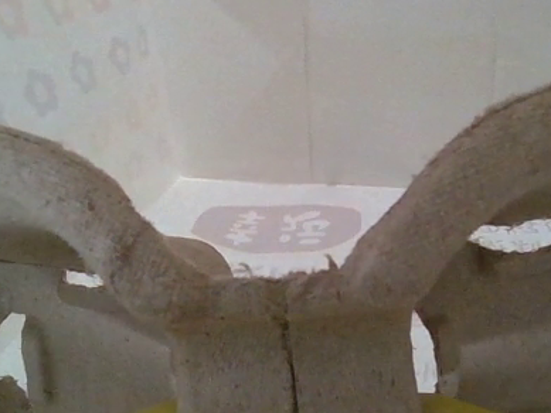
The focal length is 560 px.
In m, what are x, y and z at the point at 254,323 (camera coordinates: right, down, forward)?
(-0.003, 0.014, 0.069)

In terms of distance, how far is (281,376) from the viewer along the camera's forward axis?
0.067 m

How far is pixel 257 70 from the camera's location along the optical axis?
28.3 cm

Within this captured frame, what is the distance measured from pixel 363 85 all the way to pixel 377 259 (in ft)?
0.715

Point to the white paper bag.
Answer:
[435, 28]

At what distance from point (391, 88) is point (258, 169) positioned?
81mm

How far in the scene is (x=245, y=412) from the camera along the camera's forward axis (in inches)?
2.59

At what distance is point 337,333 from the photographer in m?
0.069

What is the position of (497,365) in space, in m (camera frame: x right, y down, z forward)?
(0.042, 0.030, 0.103)

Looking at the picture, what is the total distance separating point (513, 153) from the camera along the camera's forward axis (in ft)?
0.214

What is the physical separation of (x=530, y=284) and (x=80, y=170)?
0.260ft

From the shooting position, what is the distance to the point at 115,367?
111 mm

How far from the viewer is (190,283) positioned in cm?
6.7

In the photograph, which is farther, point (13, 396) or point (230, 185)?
point (230, 185)

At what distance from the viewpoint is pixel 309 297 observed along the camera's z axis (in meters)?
0.068

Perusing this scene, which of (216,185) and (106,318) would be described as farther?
(216,185)

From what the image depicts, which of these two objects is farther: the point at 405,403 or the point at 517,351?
the point at 517,351

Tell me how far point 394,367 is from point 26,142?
53mm
